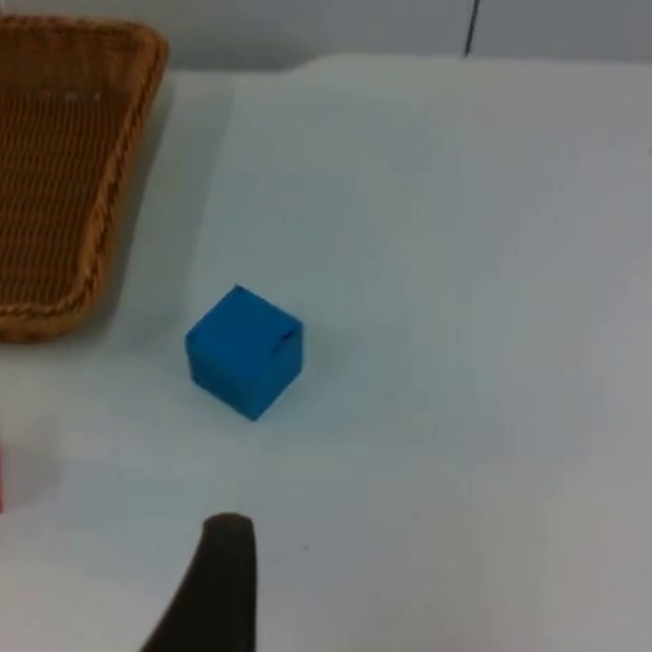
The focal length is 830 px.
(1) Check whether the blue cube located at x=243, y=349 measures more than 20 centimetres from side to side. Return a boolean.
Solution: False
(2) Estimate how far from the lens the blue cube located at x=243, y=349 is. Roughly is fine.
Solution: 46 centimetres
